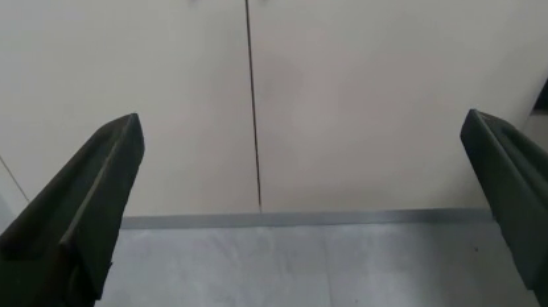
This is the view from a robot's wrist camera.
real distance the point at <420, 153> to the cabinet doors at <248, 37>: 345 mm.
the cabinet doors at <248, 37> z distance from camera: 538 mm.
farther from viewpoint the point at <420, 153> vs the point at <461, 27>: The point at <420, 153>.
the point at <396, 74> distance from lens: 582 mm.
